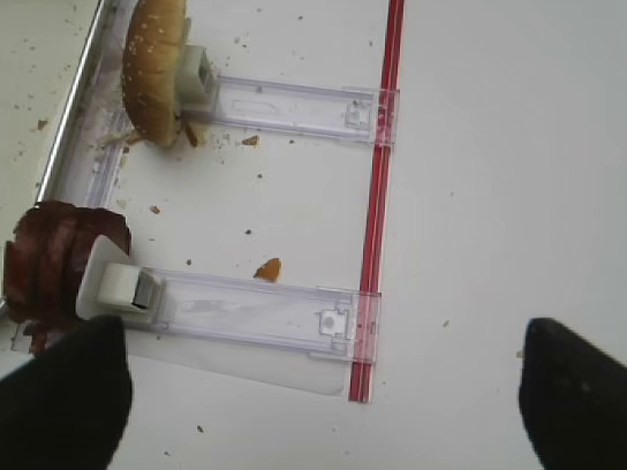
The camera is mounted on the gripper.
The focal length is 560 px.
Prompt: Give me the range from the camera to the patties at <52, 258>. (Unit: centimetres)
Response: 26.0 centimetres.

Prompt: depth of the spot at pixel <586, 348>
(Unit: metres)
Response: 0.101 metres.

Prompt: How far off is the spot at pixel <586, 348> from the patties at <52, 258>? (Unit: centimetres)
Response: 23.1 centimetres.

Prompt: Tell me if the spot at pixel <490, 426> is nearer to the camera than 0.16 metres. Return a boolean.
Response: False

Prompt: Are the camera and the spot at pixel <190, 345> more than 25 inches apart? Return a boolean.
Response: False

